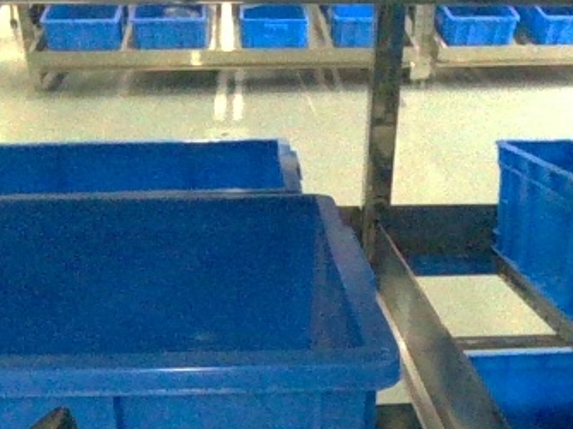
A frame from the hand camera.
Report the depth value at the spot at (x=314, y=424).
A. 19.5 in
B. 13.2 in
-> B
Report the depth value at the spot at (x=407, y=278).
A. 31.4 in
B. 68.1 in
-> A
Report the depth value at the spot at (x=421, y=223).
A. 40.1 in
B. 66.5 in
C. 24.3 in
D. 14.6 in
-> A
